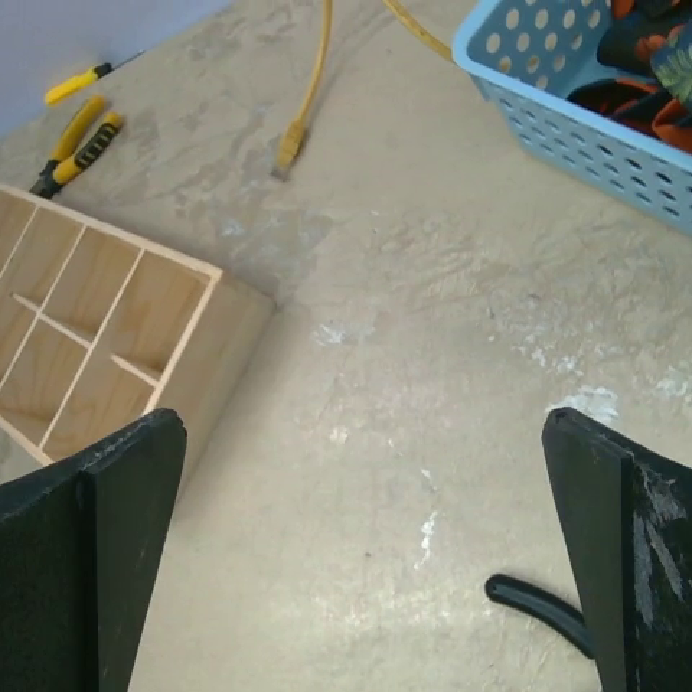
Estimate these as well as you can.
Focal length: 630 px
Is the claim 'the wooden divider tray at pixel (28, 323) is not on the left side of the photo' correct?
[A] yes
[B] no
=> B
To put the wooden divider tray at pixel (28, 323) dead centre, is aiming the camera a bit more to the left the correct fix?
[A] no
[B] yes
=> B
